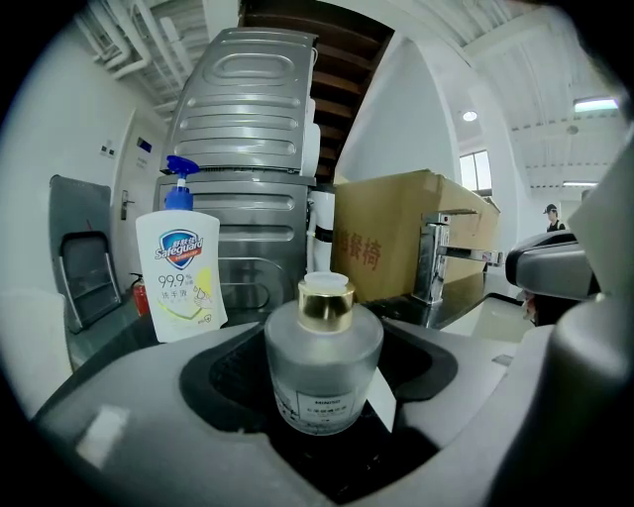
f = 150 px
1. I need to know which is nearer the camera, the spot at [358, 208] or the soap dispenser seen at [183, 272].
The soap dispenser seen at [183, 272]
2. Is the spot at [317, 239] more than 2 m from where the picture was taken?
No
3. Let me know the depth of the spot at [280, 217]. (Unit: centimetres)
About 43.8 cm
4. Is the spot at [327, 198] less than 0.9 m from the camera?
No
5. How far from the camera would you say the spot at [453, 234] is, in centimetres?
About 29.8 cm
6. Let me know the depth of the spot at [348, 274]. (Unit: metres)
About 0.588 m
